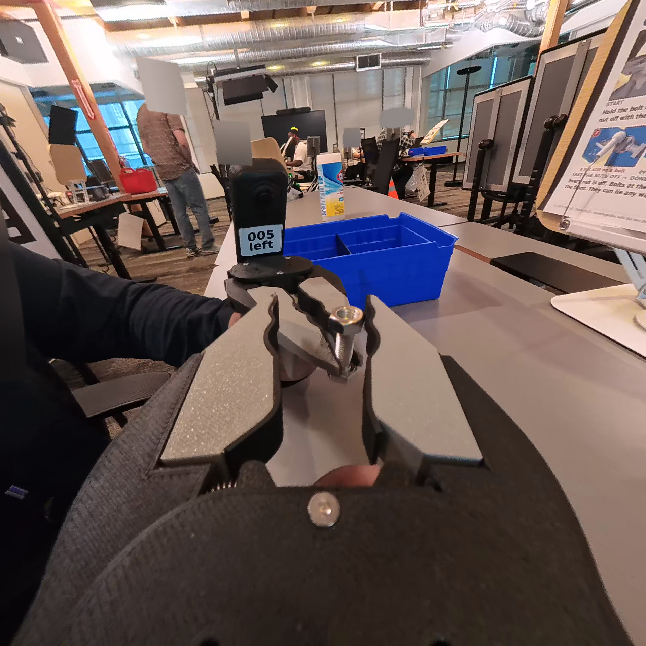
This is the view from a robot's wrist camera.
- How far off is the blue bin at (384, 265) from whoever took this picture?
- Looks like 0.39 meters.
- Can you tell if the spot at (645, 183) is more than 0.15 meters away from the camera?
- Yep
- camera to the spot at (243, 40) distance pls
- Estimated at 4.40 meters.
